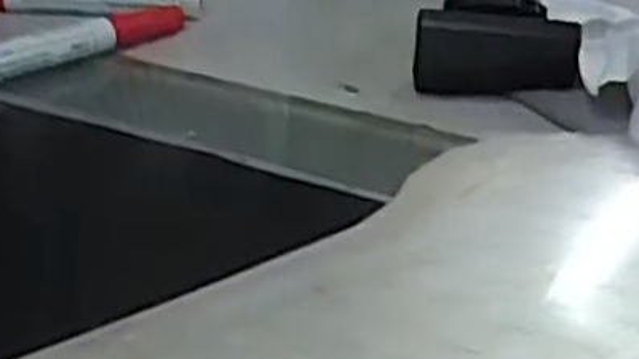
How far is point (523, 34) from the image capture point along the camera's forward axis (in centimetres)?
45.7

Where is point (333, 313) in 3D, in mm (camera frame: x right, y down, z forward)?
(4, 37, 295)

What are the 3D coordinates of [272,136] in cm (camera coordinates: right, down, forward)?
(-1.9, -1.8, 43.8)

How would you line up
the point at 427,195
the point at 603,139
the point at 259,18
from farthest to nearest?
the point at 259,18
the point at 603,139
the point at 427,195

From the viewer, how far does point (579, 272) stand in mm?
322

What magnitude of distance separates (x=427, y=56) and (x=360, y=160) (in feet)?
0.207

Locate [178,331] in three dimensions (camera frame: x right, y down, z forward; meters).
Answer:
(-0.038, 0.041, 0.293)

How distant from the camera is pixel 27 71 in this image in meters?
0.469

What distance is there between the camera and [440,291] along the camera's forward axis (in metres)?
0.310

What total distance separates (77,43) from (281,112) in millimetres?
101

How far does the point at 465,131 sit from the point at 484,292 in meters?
0.143

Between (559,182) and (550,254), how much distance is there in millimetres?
52

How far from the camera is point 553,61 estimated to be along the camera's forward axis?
45.8 cm

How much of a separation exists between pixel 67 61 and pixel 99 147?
2.37 inches

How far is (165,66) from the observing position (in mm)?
499

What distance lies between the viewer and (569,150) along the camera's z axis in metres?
0.403

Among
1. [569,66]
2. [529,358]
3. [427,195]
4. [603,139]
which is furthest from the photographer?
[569,66]

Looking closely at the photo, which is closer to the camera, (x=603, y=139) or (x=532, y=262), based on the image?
(x=532, y=262)

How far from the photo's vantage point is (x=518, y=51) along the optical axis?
0.458m

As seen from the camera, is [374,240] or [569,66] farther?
[569,66]

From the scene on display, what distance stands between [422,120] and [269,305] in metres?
0.165

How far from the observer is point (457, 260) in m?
0.326

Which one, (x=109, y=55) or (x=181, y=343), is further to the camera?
(x=109, y=55)
